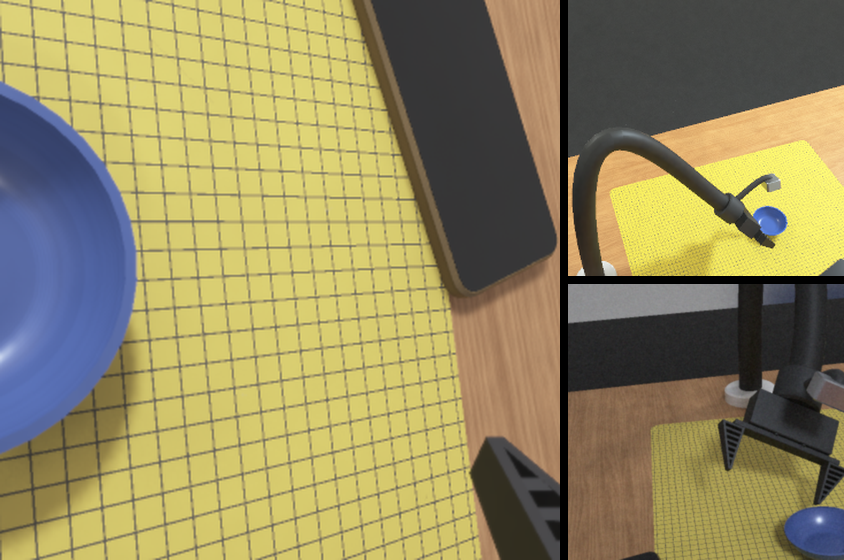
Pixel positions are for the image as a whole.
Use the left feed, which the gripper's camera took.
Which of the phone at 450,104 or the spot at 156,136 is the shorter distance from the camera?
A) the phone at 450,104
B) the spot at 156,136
B

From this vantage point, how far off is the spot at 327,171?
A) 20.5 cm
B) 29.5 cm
A

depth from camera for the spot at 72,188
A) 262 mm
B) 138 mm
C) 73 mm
B

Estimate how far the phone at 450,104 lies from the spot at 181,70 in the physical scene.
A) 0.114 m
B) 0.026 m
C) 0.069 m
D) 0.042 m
A

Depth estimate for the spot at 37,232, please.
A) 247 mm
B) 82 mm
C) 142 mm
C

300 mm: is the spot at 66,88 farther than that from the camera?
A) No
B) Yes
A

